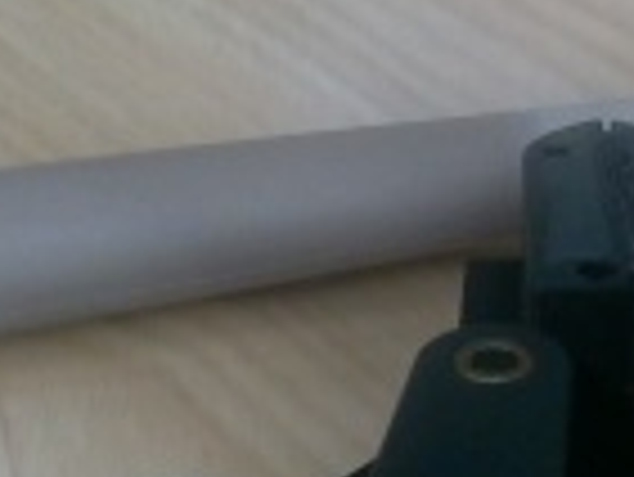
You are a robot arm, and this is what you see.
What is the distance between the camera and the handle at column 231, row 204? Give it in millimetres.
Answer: I'd say 115 millimetres.
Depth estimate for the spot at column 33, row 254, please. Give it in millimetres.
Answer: 119 millimetres, roughly.
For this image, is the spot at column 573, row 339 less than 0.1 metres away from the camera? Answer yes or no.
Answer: yes
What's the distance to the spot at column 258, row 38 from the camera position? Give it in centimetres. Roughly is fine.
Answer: 15 centimetres from the camera.
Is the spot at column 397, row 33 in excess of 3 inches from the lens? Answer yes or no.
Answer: yes
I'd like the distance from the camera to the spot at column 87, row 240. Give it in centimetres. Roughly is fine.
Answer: It's 12 centimetres away.
